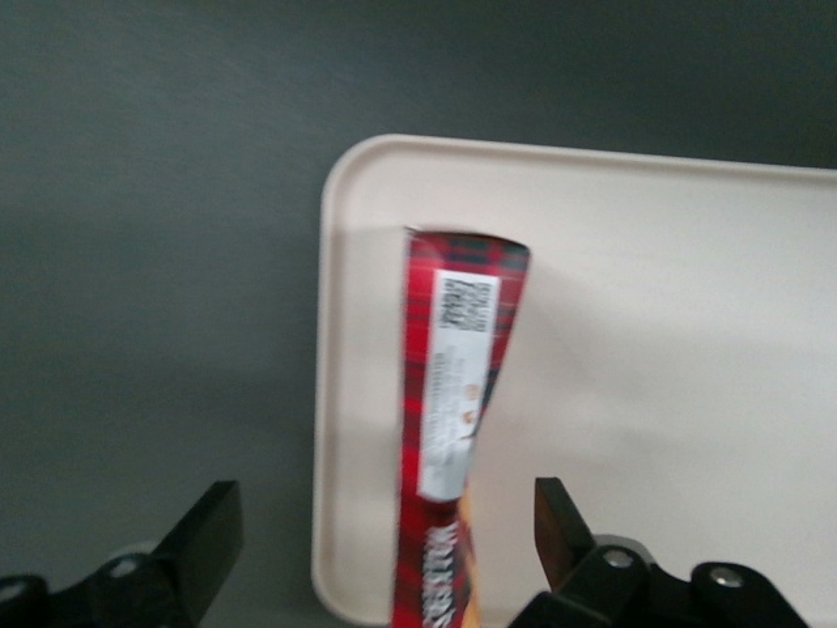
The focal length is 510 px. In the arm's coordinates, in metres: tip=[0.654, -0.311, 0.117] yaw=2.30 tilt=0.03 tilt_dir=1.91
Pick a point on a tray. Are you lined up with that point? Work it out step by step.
Tray: at (667, 385)
Going straight down, the gripper lands at: (392, 383)
Offset right in the picture ~ 0.148 m
Offset up in the picture ~ -0.004 m
Picture right, in the arm's axes = (cos(yaw), sin(yaw)) = (cos(2.30), sin(2.30)) = (-0.666, 0.746)
Picture up, in the arm's axes = (-sin(yaw), cos(yaw)) = (-0.746, -0.666)
Move = offset right * picture right + offset up * picture up = 0.148 * (-0.666, 0.746) + (-0.004) * (-0.746, -0.666) = (-0.096, 0.113) m
Target = tip + move = (0.654, -0.311) + (-0.096, 0.113) = (0.558, -0.198) m
Distance to move = sqrt((-0.096)**2 + 0.113**2) = 0.148 m
Lined up (within 0.02 m)? 0.148 >= 0.02, so no
